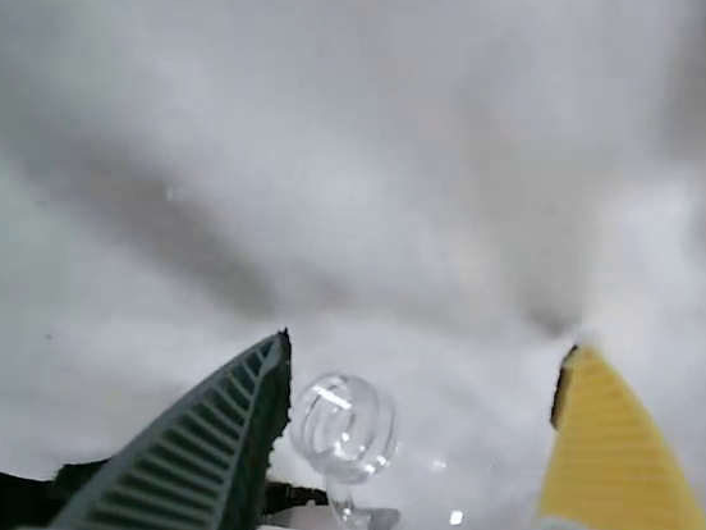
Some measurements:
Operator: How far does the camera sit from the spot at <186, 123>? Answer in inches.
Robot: 3.3 inches
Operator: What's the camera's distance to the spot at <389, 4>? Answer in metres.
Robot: 0.068 metres
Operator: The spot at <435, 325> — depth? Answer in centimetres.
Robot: 12.3 centimetres
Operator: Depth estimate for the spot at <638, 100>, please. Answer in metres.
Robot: 0.076 metres
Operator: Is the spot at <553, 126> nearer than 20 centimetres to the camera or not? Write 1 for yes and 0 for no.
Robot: 1
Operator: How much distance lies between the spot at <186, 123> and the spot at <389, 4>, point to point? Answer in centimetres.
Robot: 3.4 centimetres
